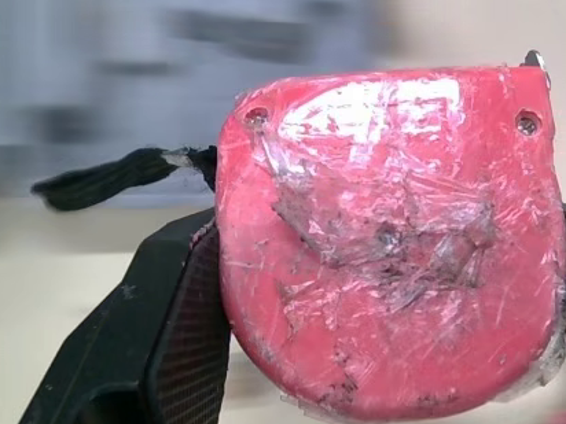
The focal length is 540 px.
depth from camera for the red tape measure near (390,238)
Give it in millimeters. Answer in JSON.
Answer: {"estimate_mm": 81}
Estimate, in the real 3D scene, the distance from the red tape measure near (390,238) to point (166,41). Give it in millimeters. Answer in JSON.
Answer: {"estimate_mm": 138}
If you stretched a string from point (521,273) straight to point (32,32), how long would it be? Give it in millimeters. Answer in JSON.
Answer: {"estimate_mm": 163}
